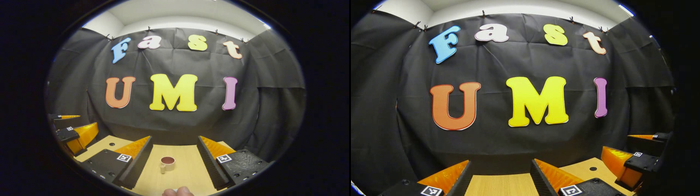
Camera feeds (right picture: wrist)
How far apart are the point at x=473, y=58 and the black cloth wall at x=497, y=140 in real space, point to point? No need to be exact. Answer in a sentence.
It comes to 0.60 meters.
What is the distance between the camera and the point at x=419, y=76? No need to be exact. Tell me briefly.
About 0.57 meters.
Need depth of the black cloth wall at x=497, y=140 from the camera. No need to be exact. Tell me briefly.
Estimated at 0.62 meters.
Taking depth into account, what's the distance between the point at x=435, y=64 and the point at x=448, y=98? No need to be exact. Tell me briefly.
Somewhere around 0.30 meters.
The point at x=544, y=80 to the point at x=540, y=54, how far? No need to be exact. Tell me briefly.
approx 0.20 meters
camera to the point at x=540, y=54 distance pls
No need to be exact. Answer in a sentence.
That's 0.73 meters.
